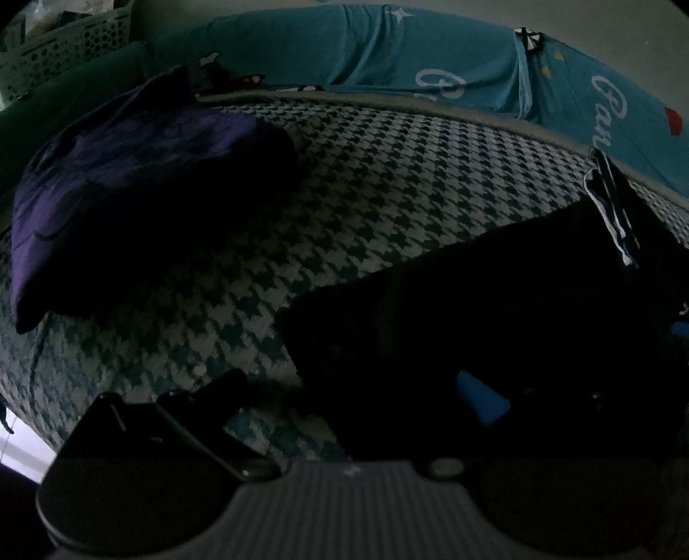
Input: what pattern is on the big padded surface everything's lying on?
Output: houndstooth check
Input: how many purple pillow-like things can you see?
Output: just one
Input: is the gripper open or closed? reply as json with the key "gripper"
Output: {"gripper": "open"}
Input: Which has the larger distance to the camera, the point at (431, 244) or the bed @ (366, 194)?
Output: the bed @ (366, 194)
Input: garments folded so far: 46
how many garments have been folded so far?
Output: 46 garments
